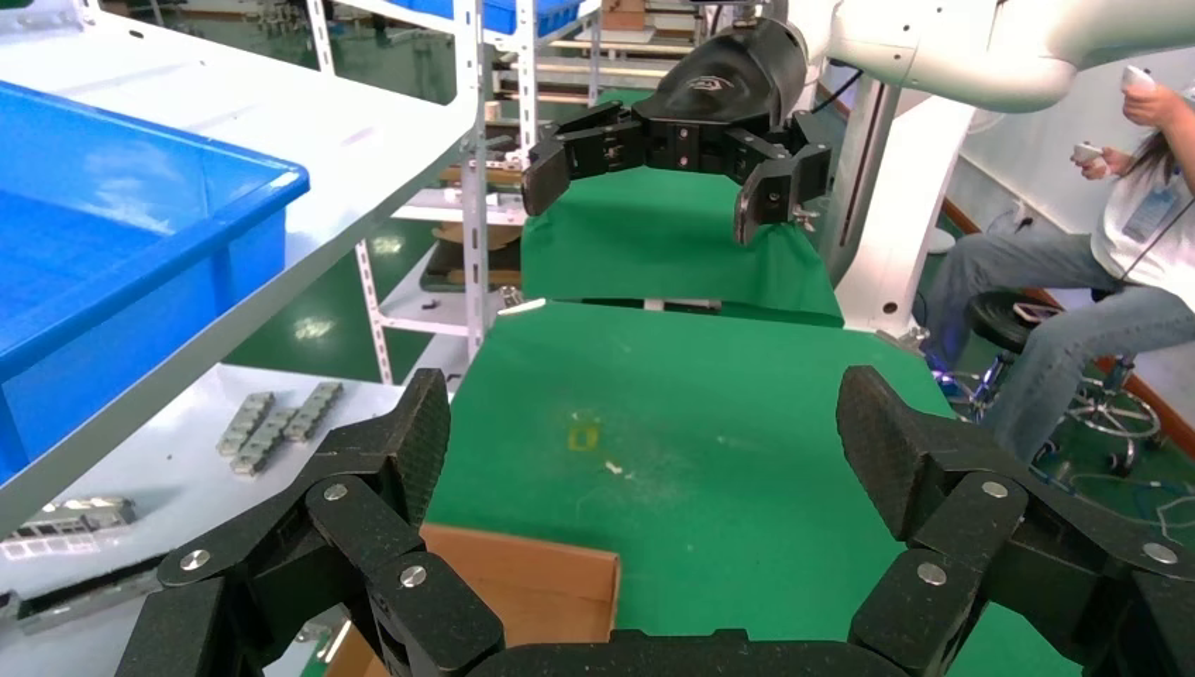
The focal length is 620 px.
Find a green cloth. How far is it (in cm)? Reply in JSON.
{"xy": [633, 239], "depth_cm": 134.8}
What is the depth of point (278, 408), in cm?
82.2
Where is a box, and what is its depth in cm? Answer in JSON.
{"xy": [546, 584], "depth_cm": 50.0}
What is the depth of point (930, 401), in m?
0.75
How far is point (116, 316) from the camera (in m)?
0.26
